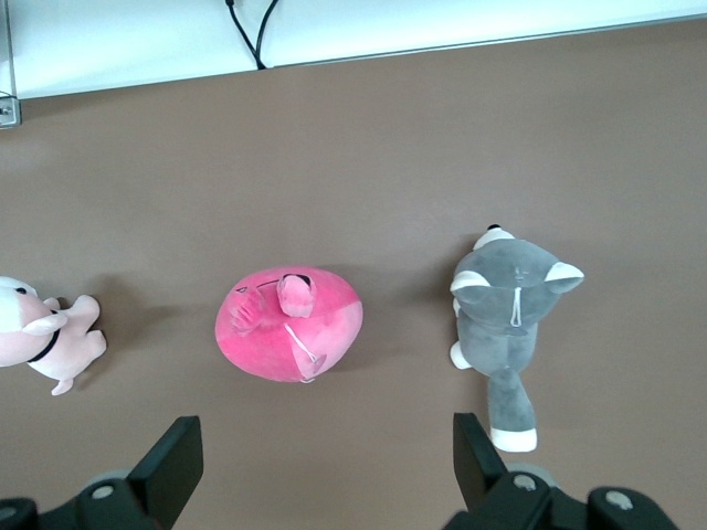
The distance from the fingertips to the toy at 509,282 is 34.7 cm.
